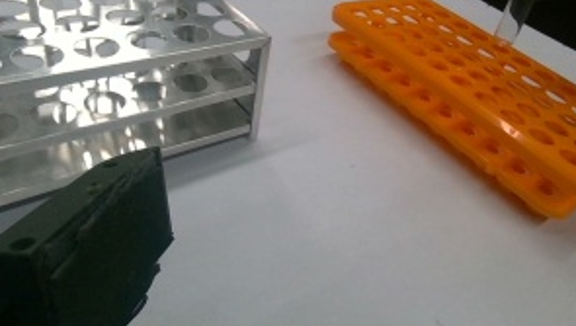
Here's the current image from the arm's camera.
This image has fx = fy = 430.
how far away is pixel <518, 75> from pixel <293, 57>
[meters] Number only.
0.188
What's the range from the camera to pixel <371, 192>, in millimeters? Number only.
266
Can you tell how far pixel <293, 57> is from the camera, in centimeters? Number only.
37.7
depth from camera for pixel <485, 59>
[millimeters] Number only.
327
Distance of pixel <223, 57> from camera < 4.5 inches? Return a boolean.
false
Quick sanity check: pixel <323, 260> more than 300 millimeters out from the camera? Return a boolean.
false
